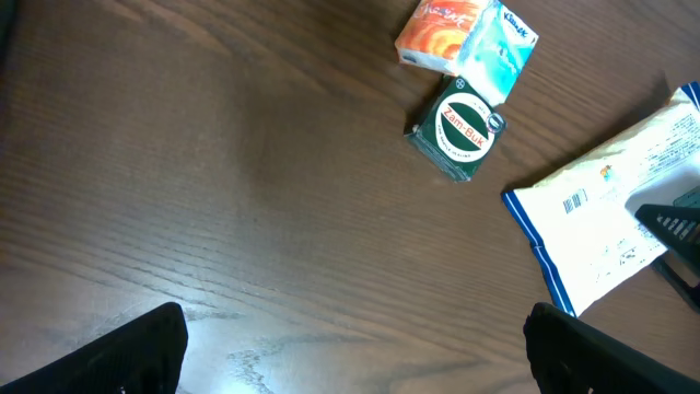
I'm about to grab the dark green box at pixel 457,130. How wide is it? No need to be exact.
~0.06 metres.

